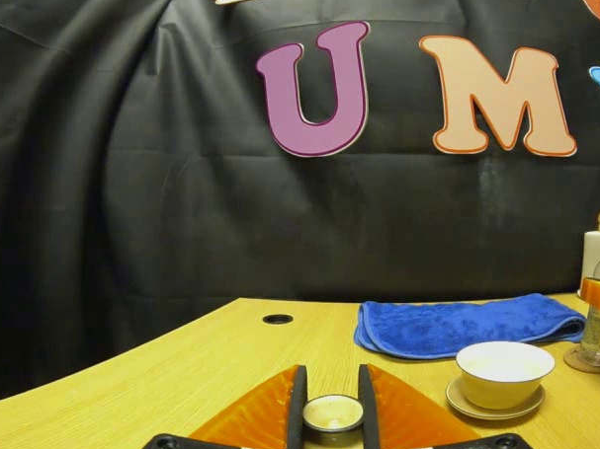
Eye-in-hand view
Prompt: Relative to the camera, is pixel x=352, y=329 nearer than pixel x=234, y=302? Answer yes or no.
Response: Yes

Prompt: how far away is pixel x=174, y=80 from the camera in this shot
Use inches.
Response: 25.6 in

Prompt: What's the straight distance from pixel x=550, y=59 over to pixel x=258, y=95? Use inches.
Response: 27.8 in

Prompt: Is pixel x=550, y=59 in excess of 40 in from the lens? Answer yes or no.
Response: No

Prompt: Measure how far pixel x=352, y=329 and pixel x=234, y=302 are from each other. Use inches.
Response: 11.3 in

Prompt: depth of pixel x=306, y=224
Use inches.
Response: 25.8 in

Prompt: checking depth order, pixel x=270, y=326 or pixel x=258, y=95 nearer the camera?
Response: Pixel x=270, y=326

